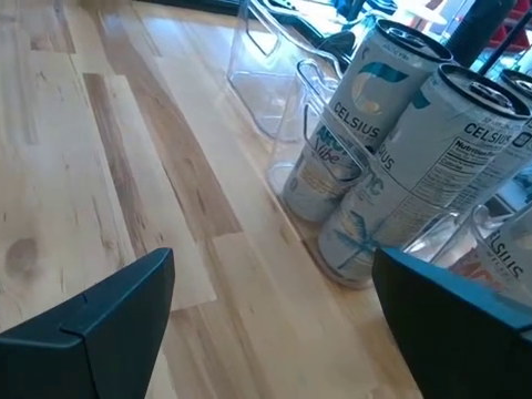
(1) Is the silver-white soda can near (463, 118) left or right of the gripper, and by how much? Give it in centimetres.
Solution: Right by 10.2 cm
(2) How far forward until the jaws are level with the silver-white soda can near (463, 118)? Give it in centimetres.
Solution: Approximately 9.3 cm
